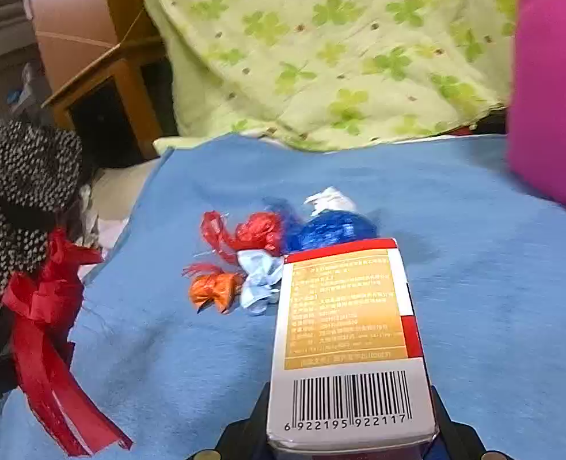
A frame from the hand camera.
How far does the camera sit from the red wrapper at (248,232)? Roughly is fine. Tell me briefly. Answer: Approximately 396 mm.
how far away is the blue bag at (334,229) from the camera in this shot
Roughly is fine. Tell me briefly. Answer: It's about 304 mm away.
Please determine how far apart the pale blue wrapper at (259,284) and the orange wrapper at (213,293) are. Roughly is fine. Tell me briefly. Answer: Roughly 62 mm.
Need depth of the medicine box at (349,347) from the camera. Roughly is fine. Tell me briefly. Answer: I'd estimate 100 mm.
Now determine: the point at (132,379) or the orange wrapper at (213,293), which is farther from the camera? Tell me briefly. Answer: I think the orange wrapper at (213,293).
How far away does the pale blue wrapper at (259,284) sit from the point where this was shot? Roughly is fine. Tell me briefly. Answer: It's 336 mm away.
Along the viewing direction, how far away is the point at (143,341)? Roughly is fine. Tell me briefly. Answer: Roughly 366 mm.
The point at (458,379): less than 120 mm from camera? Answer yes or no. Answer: No
